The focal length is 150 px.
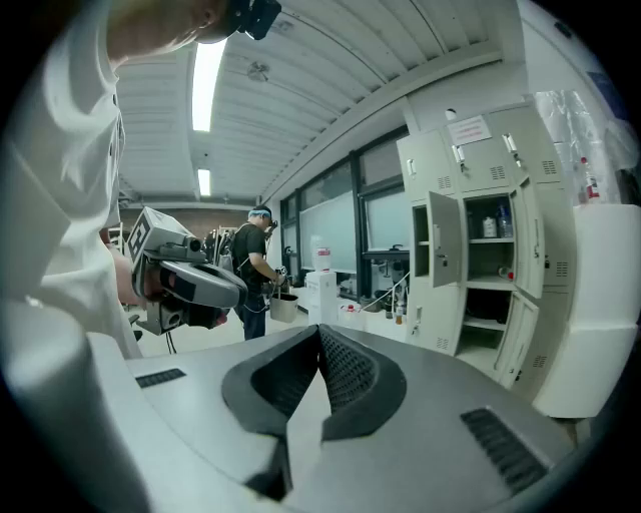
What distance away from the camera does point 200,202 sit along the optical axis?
340.0cm

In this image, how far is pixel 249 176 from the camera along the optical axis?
3.29 metres

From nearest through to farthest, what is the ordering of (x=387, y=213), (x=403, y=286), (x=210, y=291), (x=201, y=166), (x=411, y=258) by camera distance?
(x=210, y=291) < (x=411, y=258) < (x=403, y=286) < (x=387, y=213) < (x=201, y=166)

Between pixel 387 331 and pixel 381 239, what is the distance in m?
1.09

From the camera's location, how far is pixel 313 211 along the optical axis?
312.5 cm

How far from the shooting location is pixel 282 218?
163.71 inches

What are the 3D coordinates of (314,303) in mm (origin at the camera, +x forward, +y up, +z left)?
(1841, -663, 69)

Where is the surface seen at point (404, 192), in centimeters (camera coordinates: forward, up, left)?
(156.6, 67.6, -97.8)

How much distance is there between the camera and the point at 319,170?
2821 mm

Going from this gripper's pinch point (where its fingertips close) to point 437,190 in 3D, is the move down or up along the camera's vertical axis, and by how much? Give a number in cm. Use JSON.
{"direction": "up", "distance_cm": 38.3}

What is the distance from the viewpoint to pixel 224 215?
12.431 feet

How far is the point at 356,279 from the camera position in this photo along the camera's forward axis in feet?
7.18

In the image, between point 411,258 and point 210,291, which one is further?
point 411,258

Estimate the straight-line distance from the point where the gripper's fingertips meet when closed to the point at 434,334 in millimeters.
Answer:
960

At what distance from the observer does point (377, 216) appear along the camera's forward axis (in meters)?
1.91

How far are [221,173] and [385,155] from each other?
338.5 cm

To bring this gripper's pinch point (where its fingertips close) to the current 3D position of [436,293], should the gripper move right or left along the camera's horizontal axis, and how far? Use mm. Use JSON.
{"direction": "right", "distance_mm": 641}

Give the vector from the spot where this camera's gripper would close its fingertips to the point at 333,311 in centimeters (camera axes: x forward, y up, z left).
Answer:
(167.6, -69.5, -16.2)

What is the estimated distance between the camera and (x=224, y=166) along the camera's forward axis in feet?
8.72

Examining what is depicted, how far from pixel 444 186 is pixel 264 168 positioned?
11.223 feet

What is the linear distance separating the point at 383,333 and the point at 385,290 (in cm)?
62.7

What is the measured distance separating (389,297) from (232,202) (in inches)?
175.20

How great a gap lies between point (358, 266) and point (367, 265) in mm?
129

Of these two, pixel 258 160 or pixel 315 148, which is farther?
pixel 258 160

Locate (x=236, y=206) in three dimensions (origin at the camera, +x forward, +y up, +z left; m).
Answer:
(3.913, 1.258, 2.398)

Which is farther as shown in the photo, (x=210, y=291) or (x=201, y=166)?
(x=201, y=166)

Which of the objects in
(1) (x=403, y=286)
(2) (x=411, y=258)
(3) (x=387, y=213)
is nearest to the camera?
(2) (x=411, y=258)
